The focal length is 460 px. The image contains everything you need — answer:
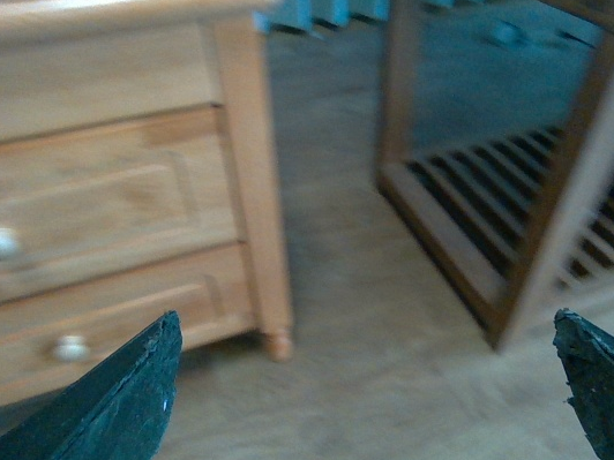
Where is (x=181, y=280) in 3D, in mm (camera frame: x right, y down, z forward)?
(-123, 50, 457)

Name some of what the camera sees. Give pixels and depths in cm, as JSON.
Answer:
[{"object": "wooden slatted-shelf table", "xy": [529, 168], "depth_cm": 82.4}]

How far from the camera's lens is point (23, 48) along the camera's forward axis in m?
0.283

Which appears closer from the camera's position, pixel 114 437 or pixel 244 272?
pixel 114 437

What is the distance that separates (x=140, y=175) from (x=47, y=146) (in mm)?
67

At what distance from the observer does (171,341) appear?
9.5 centimetres

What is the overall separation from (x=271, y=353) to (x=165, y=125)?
368 millimetres

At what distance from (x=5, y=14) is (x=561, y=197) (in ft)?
1.528

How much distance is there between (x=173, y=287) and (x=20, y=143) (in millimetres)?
192

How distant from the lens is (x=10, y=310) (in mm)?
413

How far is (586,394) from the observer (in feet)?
0.288

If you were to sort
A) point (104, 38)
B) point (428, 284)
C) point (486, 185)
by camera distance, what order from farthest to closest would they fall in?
1. point (486, 185)
2. point (428, 284)
3. point (104, 38)

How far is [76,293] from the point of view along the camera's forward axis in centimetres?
42.5

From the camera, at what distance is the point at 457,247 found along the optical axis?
0.693 meters

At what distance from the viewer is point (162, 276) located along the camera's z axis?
1.460 feet

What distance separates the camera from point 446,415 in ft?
1.877

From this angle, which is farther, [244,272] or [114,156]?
[244,272]

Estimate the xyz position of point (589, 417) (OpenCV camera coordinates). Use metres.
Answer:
(0.055, 0.037, 0.088)
